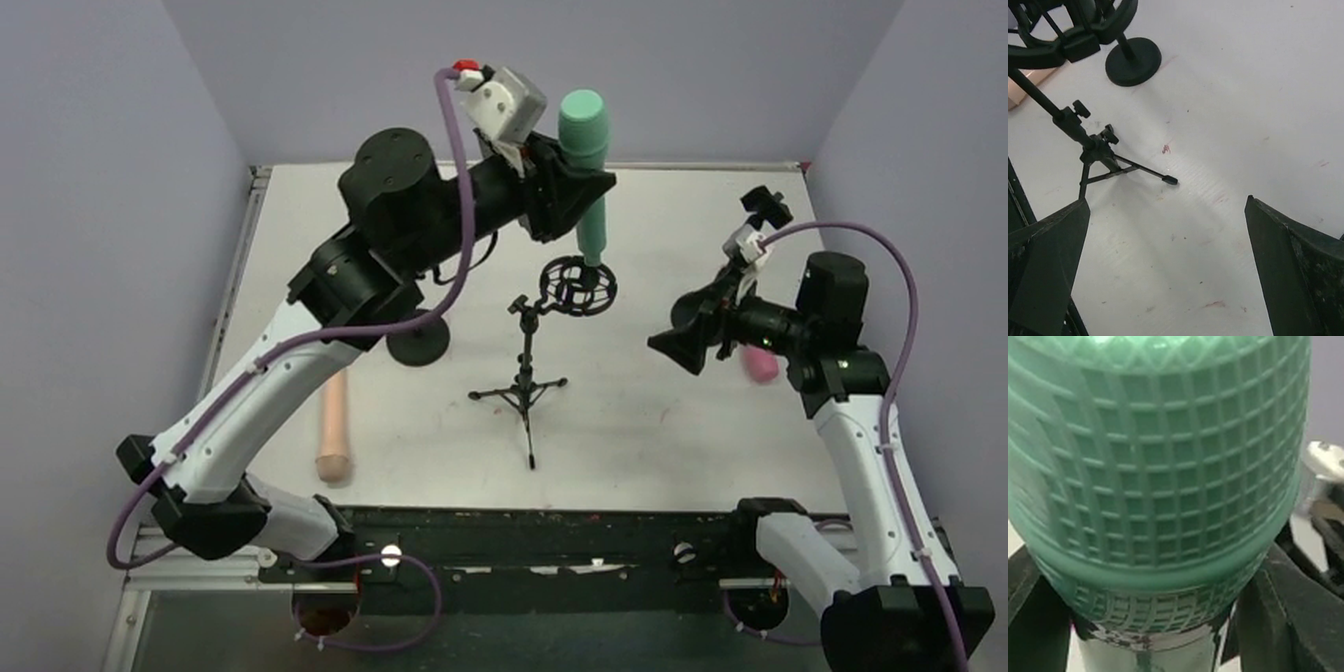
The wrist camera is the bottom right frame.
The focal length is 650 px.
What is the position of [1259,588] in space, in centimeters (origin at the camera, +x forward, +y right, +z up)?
(10.3, 1.3, -1.3)

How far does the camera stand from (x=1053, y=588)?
0.11 m

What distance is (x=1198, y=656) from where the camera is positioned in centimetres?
12.1

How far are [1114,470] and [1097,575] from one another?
0.02m

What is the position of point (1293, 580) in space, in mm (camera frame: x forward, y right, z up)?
(105, 19, -12)

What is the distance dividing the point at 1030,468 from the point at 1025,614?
0.03 metres

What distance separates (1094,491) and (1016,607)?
3.1cm

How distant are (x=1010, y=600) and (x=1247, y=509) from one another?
40 mm

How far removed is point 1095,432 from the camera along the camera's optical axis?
6.7 cm

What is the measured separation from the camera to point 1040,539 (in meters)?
0.08

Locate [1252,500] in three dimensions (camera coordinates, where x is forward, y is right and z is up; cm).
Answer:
(7.9, 0.9, 0.1)

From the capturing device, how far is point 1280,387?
71mm

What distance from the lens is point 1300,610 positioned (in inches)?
3.64

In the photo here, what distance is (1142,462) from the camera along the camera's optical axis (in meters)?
0.07

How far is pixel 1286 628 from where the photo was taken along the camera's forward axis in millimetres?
85

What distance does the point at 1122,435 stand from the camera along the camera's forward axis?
0.07 metres

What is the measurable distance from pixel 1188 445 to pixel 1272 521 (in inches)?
0.93
